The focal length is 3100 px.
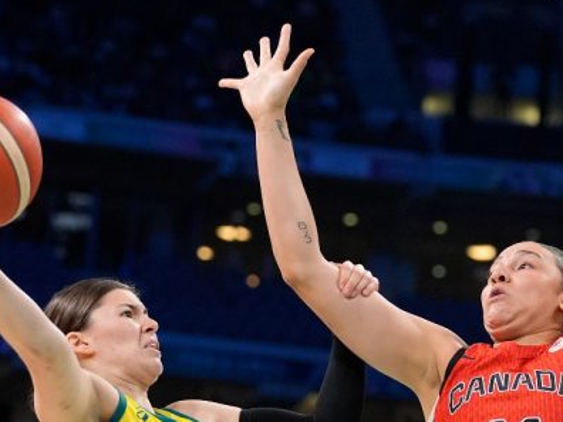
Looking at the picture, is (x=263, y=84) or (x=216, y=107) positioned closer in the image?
(x=263, y=84)

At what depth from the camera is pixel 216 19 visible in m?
59.8

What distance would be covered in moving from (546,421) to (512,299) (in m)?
0.74

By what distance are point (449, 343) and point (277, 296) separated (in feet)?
148

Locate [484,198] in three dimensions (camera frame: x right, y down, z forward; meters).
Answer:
(3.70, -0.23, 56.48)

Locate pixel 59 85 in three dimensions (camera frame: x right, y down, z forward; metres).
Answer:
(-3.78, -2.12, 52.67)

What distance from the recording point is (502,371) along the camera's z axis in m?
8.23

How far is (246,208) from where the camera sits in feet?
194

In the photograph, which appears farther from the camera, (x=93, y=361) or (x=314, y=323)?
(x=314, y=323)

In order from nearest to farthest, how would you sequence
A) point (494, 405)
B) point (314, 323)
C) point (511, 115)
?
point (494, 405) → point (314, 323) → point (511, 115)

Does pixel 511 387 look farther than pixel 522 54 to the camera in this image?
No

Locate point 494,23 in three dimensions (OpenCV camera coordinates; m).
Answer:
(4.60, -4.06, 66.96)

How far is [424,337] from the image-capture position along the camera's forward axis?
8688 mm

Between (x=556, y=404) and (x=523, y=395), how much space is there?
0.10m

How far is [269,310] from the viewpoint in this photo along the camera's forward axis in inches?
2083

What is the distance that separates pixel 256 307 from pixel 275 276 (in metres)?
5.24

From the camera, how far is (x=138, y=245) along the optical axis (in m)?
57.5

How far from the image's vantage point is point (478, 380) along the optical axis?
8.26 meters

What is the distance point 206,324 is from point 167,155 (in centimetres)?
310

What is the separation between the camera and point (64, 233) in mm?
55689

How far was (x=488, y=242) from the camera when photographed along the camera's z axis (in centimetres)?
6216

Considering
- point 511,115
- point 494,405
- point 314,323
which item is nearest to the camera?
point 494,405

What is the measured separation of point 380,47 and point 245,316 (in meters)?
11.9
